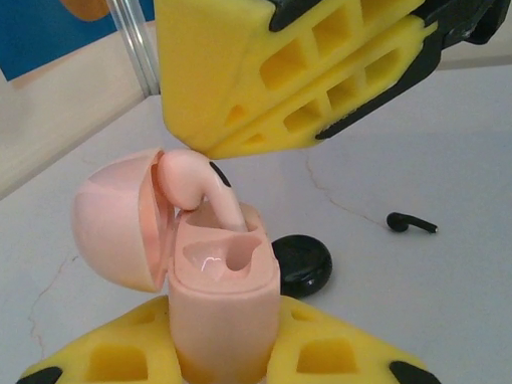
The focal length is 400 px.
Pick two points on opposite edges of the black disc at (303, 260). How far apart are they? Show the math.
Physical size ≈ 4.4 cm
Edges: (298, 234), (310, 295)
Apparent size = sqrt((310 - 298)^2 + (295 - 234)^2) = 62 px
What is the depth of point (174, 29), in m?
0.083
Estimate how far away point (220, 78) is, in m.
0.079
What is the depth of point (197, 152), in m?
0.087
